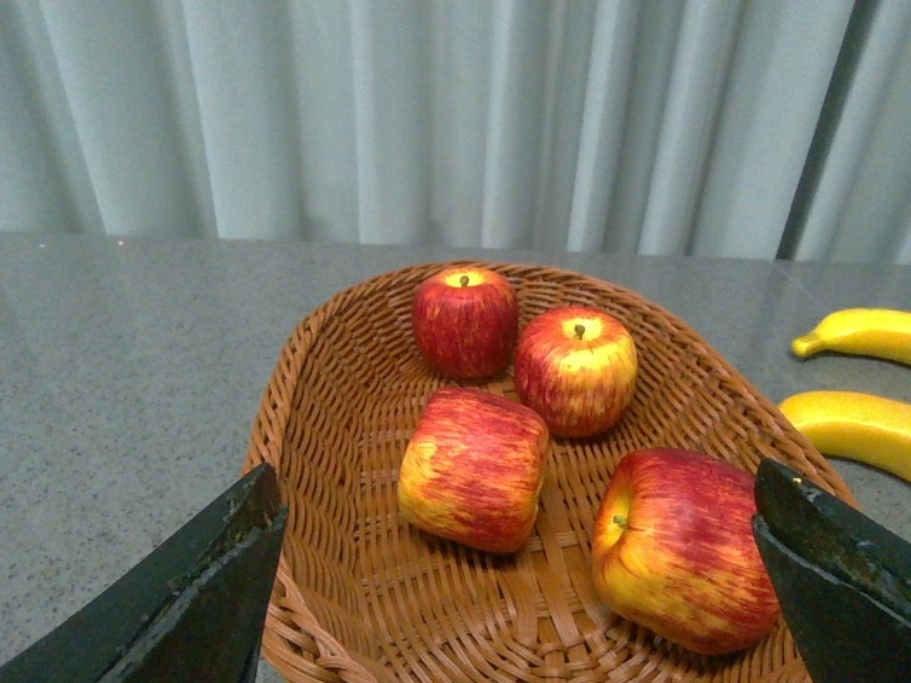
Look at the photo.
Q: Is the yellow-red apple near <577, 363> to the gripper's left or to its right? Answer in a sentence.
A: With the gripper as reference, the yellow-red apple near <577, 363> sits to the right.
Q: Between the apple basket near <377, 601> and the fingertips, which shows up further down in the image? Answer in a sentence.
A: In the image, the apple basket near <377, 601> appears further down.
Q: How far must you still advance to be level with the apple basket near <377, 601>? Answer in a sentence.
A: Along the gripper's pointing direction, the apple basket near <377, 601> lies ahead of the fingertips by 7.5 centimeters.
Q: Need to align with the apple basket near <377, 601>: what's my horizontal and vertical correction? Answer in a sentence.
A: Aligning the claw with the apple basket near <377, 601> in the gripper's own frame takes 4.1 centimeters left and 13.9 centimeters down.
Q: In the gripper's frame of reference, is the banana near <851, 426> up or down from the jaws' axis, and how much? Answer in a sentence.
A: The up/down move of the end effector in its own frame that lines it up with the banana near <851, 426> is 13.4 centimeters down.
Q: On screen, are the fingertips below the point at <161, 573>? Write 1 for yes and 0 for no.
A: 0.
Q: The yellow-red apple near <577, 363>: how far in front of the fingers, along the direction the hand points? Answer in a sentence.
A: Only counting the approach direction, the yellow-red apple near <577, 363> is forward of the fingertip plane by 17.7 centimeters.
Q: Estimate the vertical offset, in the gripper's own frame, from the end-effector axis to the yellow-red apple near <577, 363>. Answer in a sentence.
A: The gripper's vertical error to the yellow-red apple near <577, 363>, expressed in its own frame, is 8.6 centimeters down.
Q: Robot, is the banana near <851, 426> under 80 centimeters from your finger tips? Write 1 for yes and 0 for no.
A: 1
